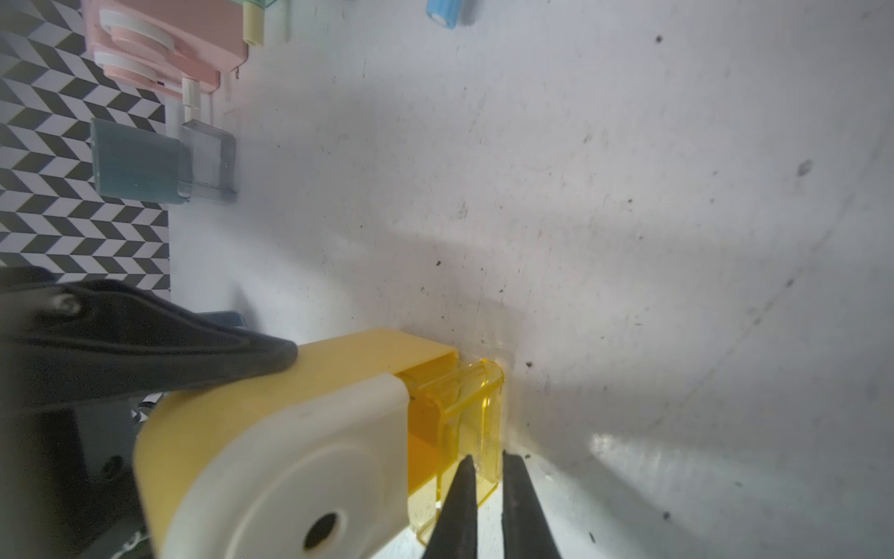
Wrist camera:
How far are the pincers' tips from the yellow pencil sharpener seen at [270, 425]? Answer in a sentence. From the end effector fingertips to the yellow pencil sharpener seen at [270, 425] it is 58 mm.
